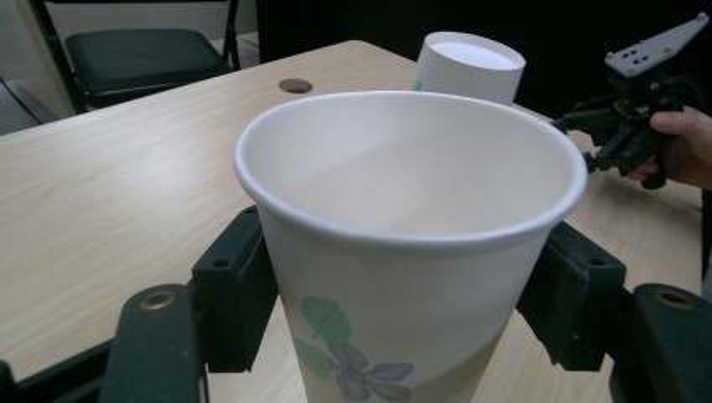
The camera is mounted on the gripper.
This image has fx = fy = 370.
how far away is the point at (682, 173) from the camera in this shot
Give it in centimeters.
39.1 centimeters
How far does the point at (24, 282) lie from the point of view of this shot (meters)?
0.250 meters
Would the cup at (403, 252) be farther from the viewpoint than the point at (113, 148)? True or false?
False
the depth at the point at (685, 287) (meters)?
0.334 meters
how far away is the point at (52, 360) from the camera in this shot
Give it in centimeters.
21.7 centimeters
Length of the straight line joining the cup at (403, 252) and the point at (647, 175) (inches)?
18.4 inches
